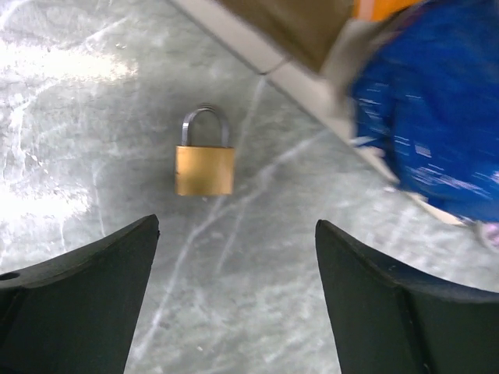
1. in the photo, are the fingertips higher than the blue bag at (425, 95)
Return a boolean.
False
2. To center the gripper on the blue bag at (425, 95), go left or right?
Right
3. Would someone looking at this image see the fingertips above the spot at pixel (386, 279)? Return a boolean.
True
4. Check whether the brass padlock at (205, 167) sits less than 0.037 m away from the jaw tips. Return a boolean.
False
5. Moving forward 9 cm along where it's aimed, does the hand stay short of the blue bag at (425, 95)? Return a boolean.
False
